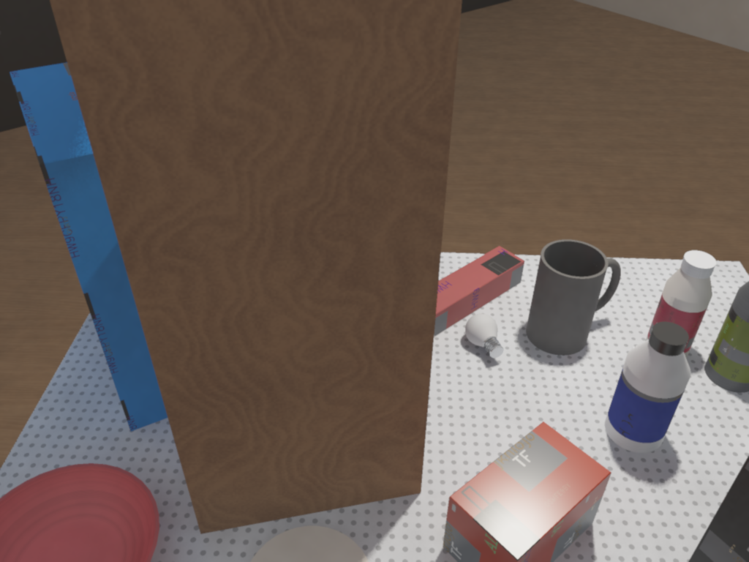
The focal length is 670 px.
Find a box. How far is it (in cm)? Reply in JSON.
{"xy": [89, 234], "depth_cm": 52.2}
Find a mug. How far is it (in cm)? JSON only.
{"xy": [568, 295], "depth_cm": 69.1}
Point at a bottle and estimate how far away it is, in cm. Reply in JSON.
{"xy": [649, 389], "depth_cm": 59.1}
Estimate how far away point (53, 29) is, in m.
2.476
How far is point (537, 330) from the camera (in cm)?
74.1
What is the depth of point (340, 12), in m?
0.331
